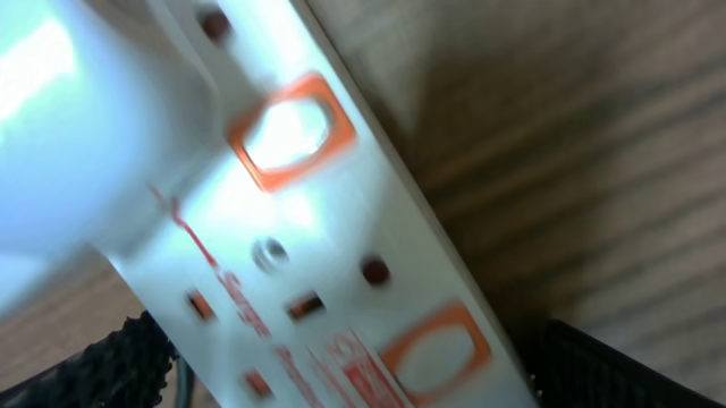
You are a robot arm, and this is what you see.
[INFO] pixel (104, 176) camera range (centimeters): 5
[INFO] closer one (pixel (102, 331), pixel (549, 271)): pixel (549, 271)
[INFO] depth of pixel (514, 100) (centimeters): 9
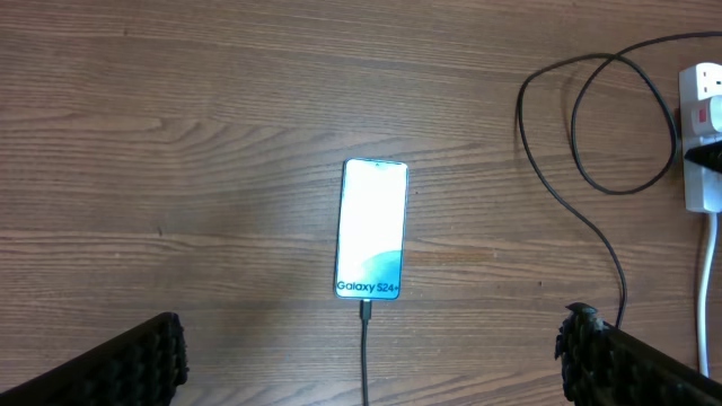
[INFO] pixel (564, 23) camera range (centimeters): 49
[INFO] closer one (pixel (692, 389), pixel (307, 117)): pixel (692, 389)
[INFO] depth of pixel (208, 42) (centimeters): 40
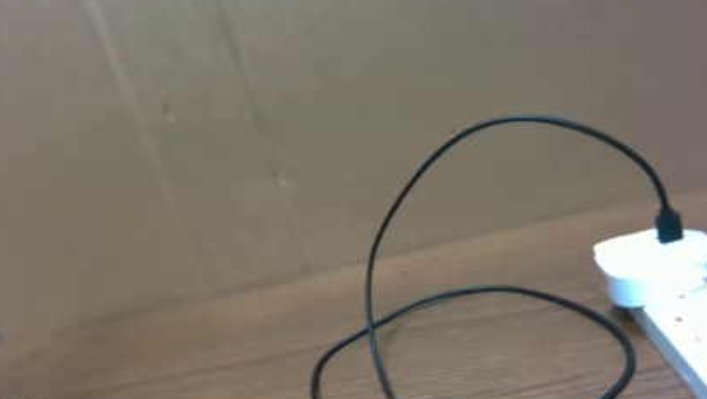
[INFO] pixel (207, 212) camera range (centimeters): 65
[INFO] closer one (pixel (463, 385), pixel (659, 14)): pixel (463, 385)
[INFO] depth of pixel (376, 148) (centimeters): 61
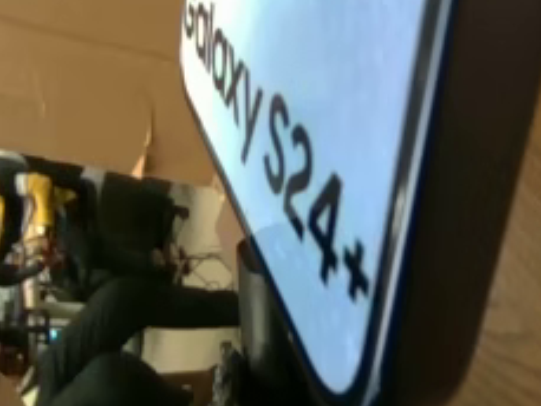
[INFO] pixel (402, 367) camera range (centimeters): 5
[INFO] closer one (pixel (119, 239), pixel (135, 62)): pixel (135, 62)
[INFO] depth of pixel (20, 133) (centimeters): 81
